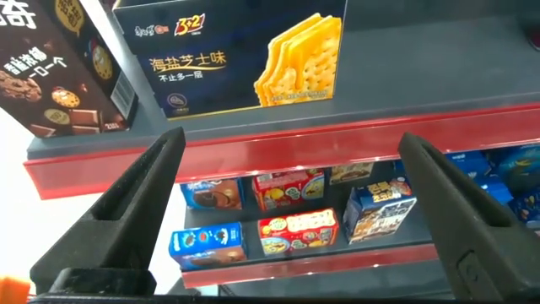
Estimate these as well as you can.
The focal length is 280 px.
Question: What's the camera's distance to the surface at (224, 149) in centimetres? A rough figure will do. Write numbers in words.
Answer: Twenty-four centimetres

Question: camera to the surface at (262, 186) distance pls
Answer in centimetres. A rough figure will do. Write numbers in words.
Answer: Fifty-six centimetres

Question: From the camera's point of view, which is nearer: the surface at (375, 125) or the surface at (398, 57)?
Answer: The surface at (375, 125)

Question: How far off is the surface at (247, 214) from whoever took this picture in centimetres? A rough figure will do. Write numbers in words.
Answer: Sixty-one centimetres

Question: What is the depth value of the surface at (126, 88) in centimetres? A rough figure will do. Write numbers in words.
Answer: Twenty-five centimetres

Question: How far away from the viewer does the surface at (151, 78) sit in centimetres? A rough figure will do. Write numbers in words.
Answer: Twenty-two centimetres

